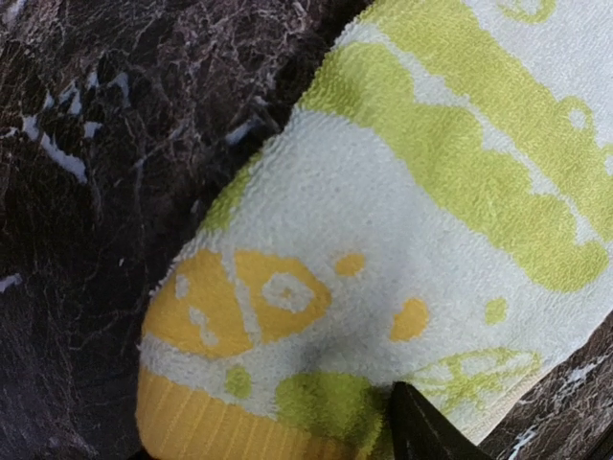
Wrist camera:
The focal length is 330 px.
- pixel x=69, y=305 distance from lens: 9.8 cm.
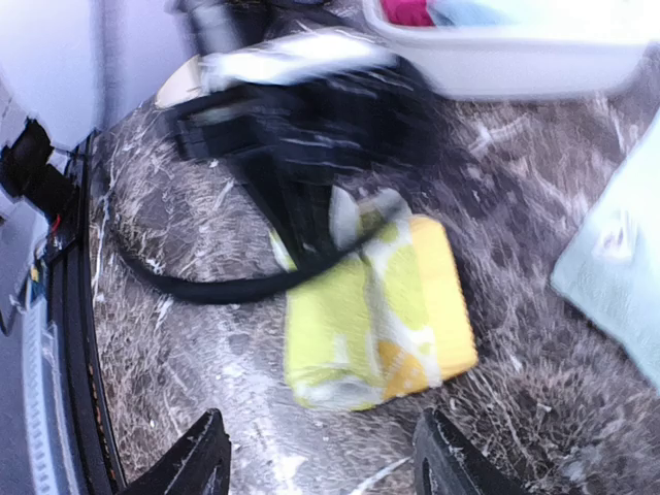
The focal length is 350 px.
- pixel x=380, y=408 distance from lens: 17.0 cm.
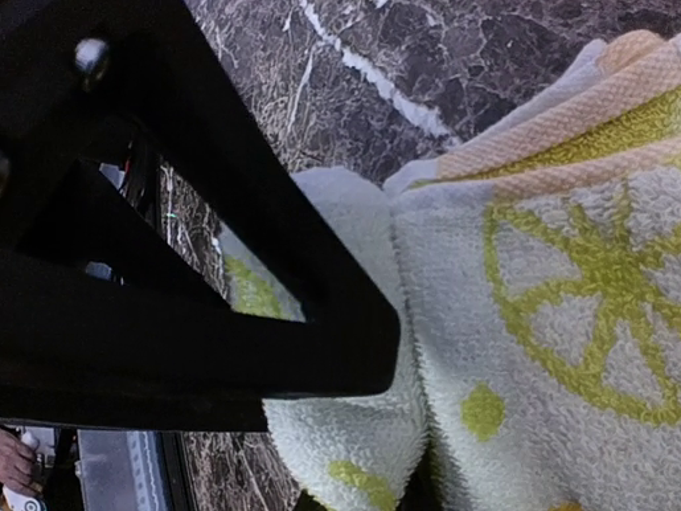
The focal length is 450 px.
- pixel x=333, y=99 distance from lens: 15.8 cm.
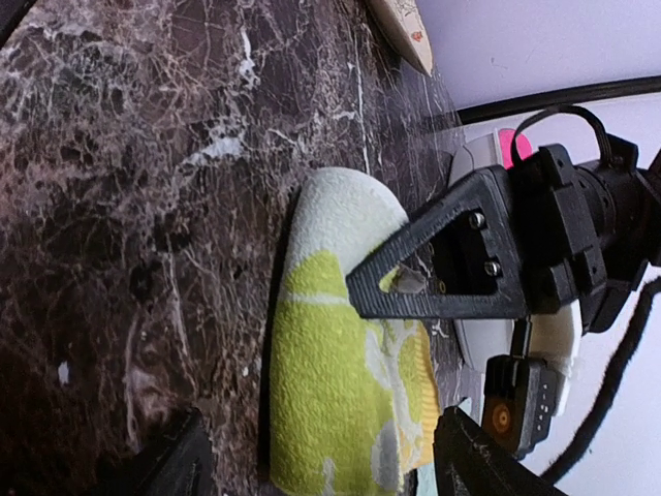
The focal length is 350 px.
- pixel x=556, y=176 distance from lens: 11.9 cm.
